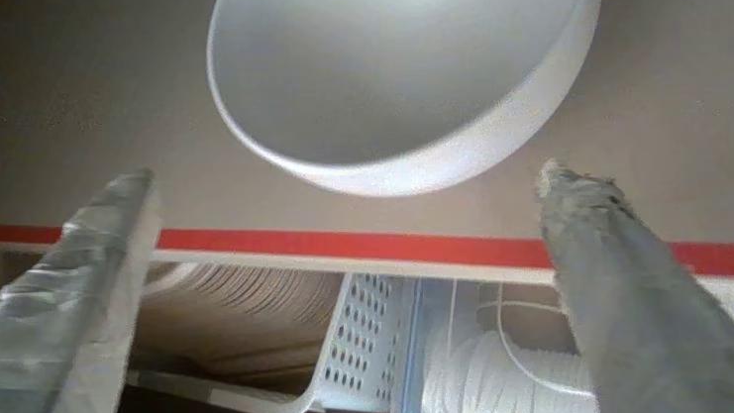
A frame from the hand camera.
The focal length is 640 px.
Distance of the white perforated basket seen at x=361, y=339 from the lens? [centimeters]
about 50.9 cm
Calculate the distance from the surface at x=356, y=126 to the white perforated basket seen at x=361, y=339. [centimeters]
about 33.2 cm
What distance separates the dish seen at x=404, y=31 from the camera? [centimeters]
about 22.0 cm
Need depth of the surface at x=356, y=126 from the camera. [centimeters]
about 20.5 cm
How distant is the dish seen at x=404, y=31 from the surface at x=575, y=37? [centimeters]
about 7.4 cm
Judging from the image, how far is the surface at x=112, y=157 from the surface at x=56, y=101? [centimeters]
about 6.6 cm
